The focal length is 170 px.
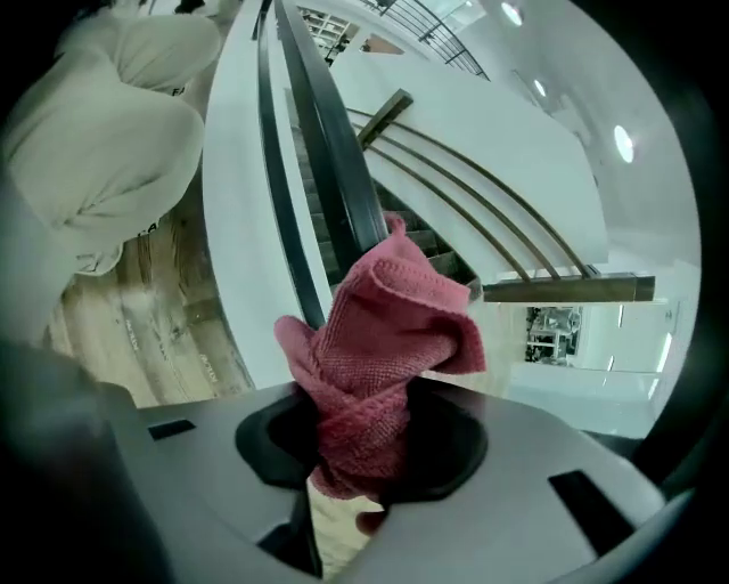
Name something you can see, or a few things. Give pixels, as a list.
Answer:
- black handrail [344, 184]
- red cloth [382, 343]

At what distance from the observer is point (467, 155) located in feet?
3.710

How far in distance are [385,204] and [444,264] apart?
2.758 feet

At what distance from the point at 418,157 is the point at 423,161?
7.2 centimetres

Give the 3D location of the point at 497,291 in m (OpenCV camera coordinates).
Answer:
(1.129, 0.028, 1.222)

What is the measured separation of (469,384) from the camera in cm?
123.4

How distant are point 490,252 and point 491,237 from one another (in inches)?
4.87

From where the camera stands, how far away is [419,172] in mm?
1531

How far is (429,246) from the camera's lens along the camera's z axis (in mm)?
1466

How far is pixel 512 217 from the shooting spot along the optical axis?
3.379 feet

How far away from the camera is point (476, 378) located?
130.5 cm

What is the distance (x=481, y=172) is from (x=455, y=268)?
0.842m

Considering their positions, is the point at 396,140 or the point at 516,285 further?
the point at 396,140

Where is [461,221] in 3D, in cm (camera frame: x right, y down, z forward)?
(90.2, -59.1, 136.8)

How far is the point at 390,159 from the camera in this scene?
174.3 centimetres

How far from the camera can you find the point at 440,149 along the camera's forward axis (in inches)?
50.64

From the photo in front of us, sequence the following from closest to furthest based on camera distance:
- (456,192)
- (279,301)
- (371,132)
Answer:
(279,301) < (456,192) < (371,132)

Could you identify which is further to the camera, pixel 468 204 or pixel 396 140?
pixel 396 140
